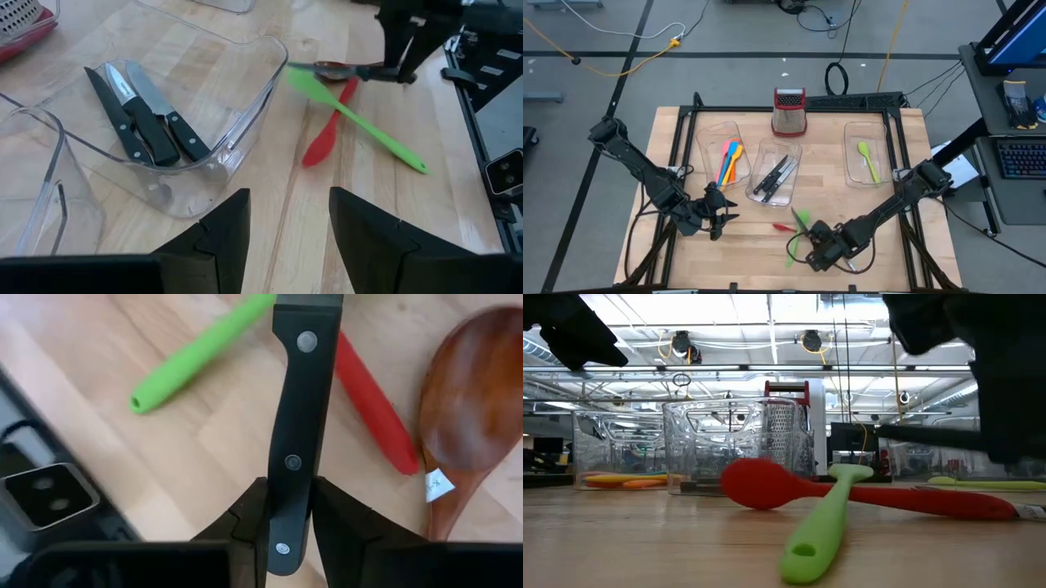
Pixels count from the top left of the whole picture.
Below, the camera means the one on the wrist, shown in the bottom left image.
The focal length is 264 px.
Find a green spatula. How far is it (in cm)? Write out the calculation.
Location: (200, 351)
Edge pixels: (193, 340), (210, 360)
Size in pixels = sqrt((210 - 193)^2 + (360 - 340)^2) = 26 px
Real size: about 1.4 cm
Distance from the camera = focal length * real size / size in pixels = 264 * 1.4 / 26 = 14.2 cm
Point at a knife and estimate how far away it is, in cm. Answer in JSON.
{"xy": [296, 433], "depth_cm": 9.1}
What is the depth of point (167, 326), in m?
0.162
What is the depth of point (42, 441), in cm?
21.0
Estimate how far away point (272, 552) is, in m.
0.104
